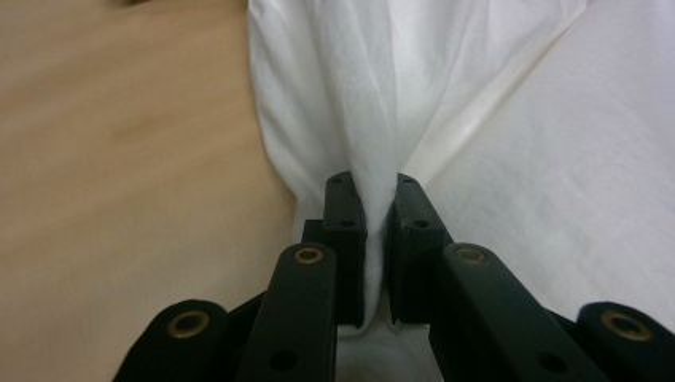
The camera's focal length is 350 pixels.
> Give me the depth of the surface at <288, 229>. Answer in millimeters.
116 mm
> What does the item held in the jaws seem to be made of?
It seems to be made of thin fabric.
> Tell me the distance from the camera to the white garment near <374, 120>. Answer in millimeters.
108 mm
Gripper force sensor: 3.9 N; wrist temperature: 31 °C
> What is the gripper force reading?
The gripper force reading is 3.9 N.
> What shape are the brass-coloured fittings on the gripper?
They are round, like small rings.
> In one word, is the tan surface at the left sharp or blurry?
Blurry
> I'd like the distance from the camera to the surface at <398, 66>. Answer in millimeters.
141 mm
